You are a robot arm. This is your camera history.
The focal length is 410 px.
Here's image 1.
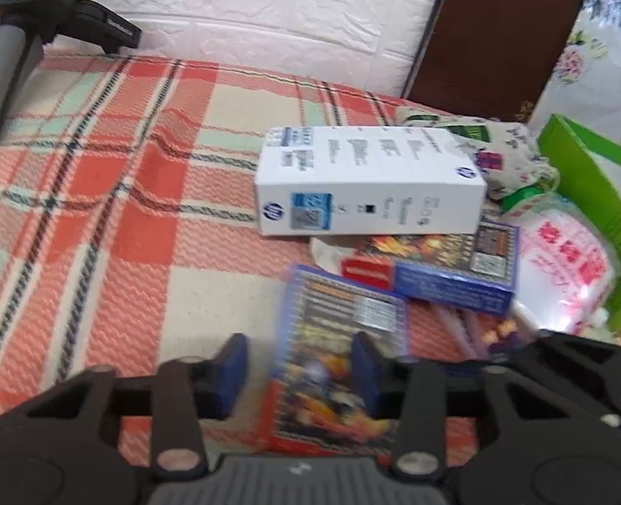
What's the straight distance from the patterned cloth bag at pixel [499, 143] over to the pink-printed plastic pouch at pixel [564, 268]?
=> Around 114 millimetres, point to point.
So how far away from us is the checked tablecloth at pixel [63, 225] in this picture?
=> Looks like 184 millimetres.
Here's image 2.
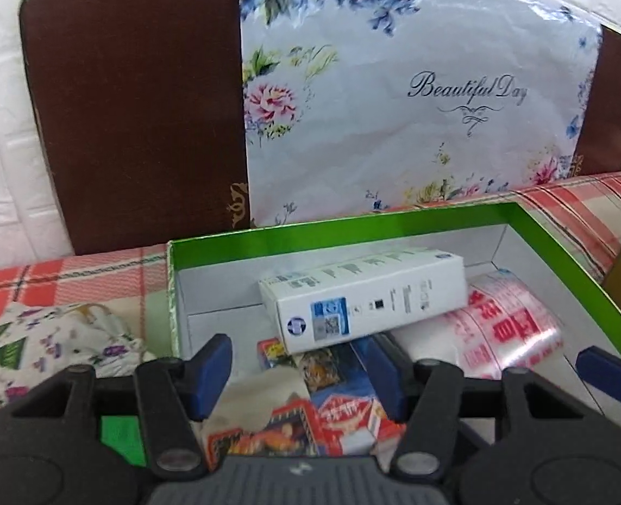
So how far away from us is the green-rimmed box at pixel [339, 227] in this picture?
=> Maybe 262 millimetres.
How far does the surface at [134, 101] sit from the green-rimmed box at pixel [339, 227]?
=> About 178 millimetres apart.
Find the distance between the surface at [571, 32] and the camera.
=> It's 355 millimetres away.
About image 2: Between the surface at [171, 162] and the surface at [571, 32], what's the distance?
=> 469 millimetres
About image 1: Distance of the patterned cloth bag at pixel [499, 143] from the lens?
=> It's roughly 269 millimetres from the lens.
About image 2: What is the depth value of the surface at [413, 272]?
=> 223 millimetres, roughly.
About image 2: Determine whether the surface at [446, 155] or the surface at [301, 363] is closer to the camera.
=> the surface at [301, 363]
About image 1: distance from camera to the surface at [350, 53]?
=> Roughly 387 millimetres.
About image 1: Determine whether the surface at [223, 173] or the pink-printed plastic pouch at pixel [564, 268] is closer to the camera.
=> Going with the pink-printed plastic pouch at pixel [564, 268].
